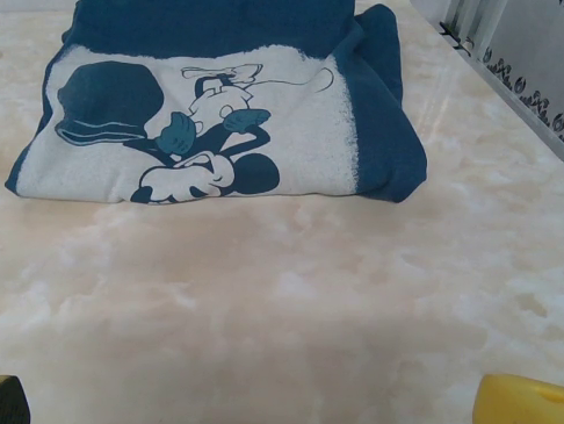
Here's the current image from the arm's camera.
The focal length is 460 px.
What's the distance from my viewpoint to pixel column 296, row 150? Answer: About 230 mm.
Measure how far pixel column 294, row 368 and pixel column 296, row 150 are from each other. Answer: About 105 mm.
Need depth of pixel column 225, row 178 from the camera. Answer: About 226 mm.
how much further is pixel column 483, row 166 than pixel column 145, row 148 from the cam Answer: About 48 mm.
What is the distance between the camera and pixel column 282, row 389? Answer: About 174 mm.
At what distance from the camera does pixel column 319, row 317 appear? Answer: About 198 mm.
Along the viewing direction, how far away is pixel column 294, row 368? Answer: About 180 mm.
